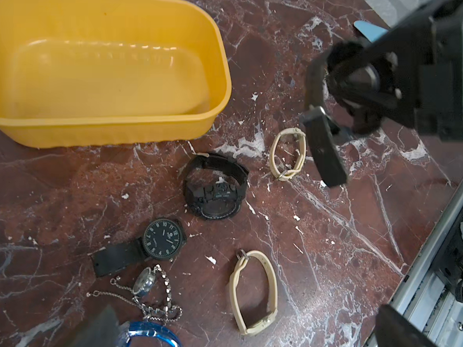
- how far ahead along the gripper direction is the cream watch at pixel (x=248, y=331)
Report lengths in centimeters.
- Approximately 9.3 cm.
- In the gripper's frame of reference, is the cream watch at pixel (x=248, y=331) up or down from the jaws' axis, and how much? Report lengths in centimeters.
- Down by 14.7 cm.
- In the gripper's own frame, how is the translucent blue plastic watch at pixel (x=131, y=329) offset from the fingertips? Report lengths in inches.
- Left by 3.8 in, down by 4.7 in and forward by 3.0 in.
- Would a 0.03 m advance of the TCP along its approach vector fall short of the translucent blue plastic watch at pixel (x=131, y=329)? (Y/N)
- Y.
